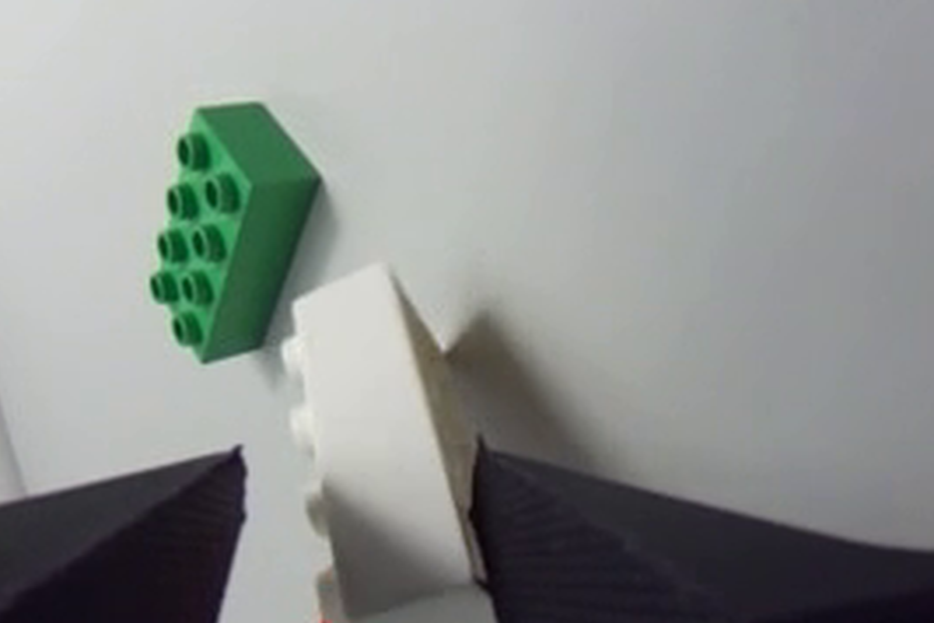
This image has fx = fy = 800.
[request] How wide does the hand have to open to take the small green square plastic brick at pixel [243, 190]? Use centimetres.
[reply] About 3.3 centimetres.
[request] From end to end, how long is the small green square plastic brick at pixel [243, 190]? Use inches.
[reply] 2.5 inches, roughly.
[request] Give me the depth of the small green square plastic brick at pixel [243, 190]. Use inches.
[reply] Its depth is about 6.9 inches.
